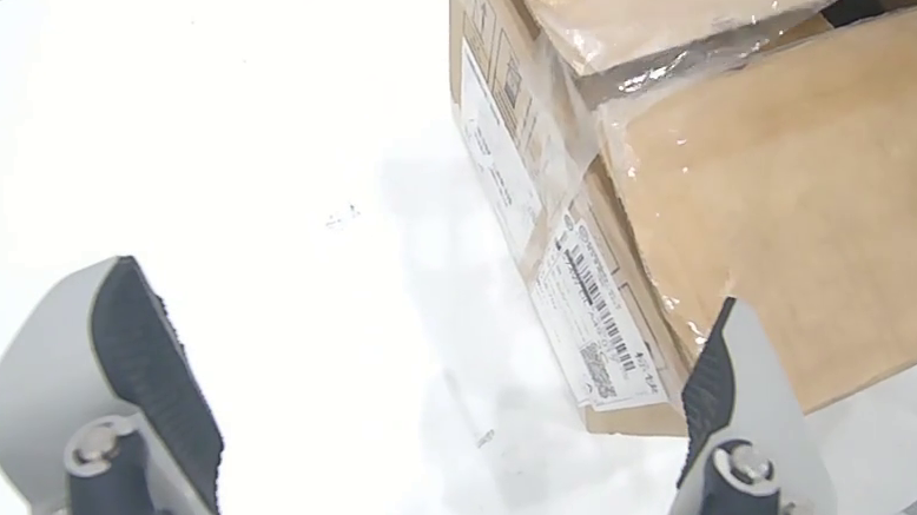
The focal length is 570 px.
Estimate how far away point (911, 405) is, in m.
0.335
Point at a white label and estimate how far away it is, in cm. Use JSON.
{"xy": [602, 354], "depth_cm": 25.5}
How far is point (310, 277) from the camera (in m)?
0.362
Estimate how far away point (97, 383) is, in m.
0.085
